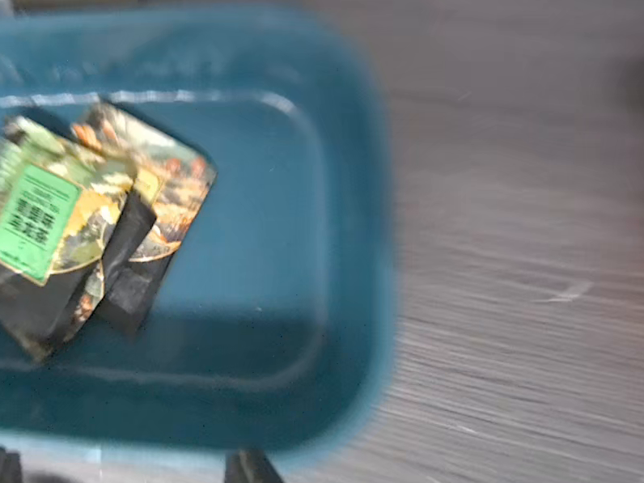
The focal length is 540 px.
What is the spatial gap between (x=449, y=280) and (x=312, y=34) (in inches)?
4.89

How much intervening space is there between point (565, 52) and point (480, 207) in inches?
3.09

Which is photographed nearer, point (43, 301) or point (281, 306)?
point (43, 301)

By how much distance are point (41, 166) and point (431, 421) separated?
0.204m

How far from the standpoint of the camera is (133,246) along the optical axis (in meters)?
0.244

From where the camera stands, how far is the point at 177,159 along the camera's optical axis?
0.252m

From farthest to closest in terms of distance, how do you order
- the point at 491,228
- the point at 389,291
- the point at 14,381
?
the point at 491,228
the point at 14,381
the point at 389,291

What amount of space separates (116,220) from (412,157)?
0.142m

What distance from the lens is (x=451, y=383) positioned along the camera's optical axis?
0.913 feet

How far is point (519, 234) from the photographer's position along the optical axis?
0.285 meters

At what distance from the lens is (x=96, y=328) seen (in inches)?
10.02

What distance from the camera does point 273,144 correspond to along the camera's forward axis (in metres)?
0.269

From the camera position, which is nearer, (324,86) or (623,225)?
(324,86)

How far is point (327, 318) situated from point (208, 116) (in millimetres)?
105

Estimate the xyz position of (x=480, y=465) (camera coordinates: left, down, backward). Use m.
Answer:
(-0.060, 0.085, -0.278)

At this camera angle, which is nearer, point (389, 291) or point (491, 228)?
point (389, 291)

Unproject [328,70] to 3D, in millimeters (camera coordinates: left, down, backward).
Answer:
(-2, -67, -235)

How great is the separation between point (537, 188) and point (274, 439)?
0.521 ft

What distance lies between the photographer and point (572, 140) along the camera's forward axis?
29.0cm

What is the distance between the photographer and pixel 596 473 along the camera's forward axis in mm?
284

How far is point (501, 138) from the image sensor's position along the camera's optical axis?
287mm

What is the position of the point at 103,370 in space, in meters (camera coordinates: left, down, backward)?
(0.104, 0.060, -0.254)

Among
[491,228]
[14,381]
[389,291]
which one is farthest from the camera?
[491,228]
